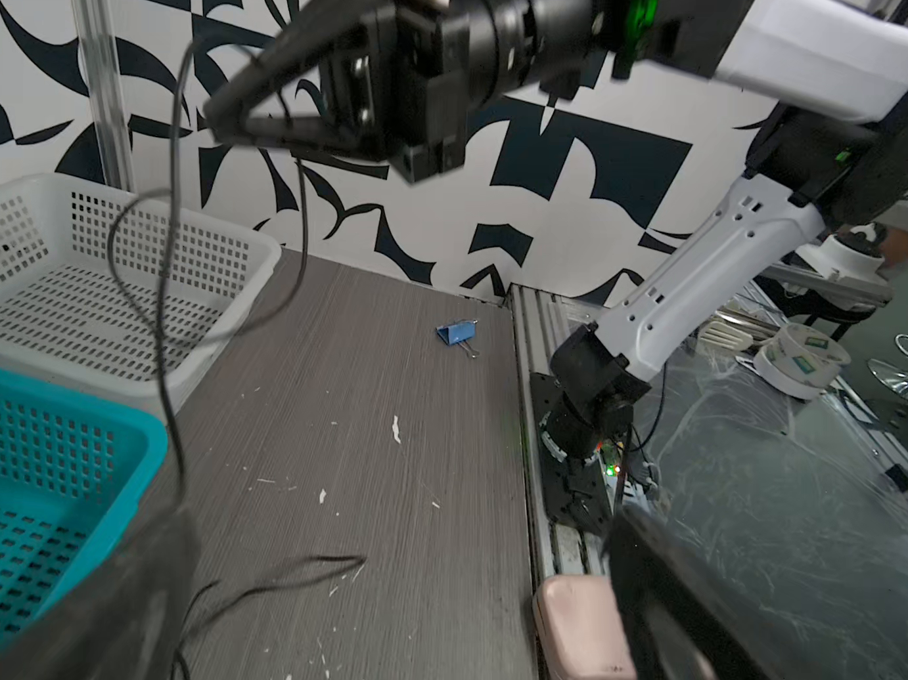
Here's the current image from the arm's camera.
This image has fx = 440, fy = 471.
### How far across, left or right, is the teal basket at <45, 457> from the jaws? In m, please.
0.28 left

### How far is the pink case at <575, 604> displaced sideways from the gripper fingers? In m, please.
0.16 right

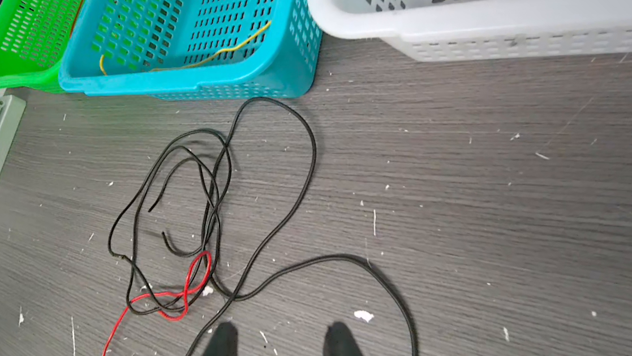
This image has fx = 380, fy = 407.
### How far across, left or right, is the blue basket at <150, 22> from the jaws? In m, please.
0.16 left

